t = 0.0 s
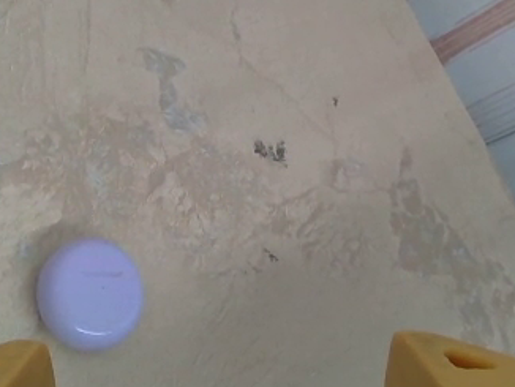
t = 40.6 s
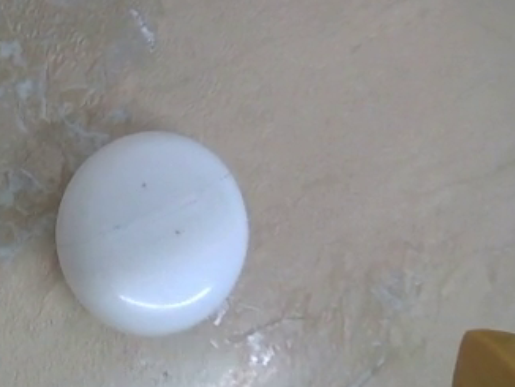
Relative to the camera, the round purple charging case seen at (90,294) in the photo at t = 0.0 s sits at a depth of 27.0 centimeters.
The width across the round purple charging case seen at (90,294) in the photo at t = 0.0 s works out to 4.8 centimeters.
